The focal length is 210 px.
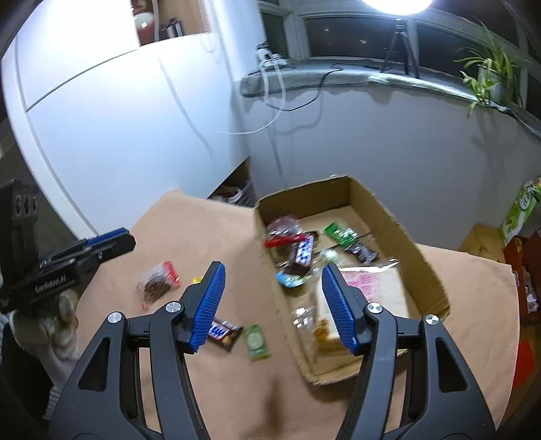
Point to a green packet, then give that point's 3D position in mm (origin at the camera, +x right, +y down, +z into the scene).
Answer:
(257, 341), at (-17, 153, 216)

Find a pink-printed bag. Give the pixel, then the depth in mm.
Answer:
(372,287), 195 mm

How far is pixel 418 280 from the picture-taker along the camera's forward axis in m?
0.196

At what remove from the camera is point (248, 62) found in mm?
649

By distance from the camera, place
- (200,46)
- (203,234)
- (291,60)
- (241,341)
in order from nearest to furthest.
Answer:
1. (241,341)
2. (203,234)
3. (200,46)
4. (291,60)

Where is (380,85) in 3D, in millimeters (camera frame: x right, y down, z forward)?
(297, -349, 433)

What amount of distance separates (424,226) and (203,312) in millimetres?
839

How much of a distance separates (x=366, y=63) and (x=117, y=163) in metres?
1.259

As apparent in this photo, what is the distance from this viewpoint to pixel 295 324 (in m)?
0.224

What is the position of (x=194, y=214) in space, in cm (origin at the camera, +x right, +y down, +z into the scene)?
(-16.0, 0.2, 41.1)

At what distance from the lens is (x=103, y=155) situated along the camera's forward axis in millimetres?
329

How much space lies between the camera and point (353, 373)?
0.125m

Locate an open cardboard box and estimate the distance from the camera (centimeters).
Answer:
(415, 257), 20.1 centimeters

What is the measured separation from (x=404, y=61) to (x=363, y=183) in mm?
450

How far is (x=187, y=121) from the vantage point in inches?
20.45

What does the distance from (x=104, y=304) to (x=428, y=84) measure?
0.909 metres

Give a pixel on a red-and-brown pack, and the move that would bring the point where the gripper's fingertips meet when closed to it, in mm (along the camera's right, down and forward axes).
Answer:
[158,282], offset (-178, 69, 147)

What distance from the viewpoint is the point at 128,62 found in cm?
29.8

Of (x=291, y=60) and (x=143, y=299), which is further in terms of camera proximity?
(x=291, y=60)

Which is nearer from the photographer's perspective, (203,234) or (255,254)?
(255,254)

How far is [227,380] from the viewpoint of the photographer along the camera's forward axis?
0.603 ft
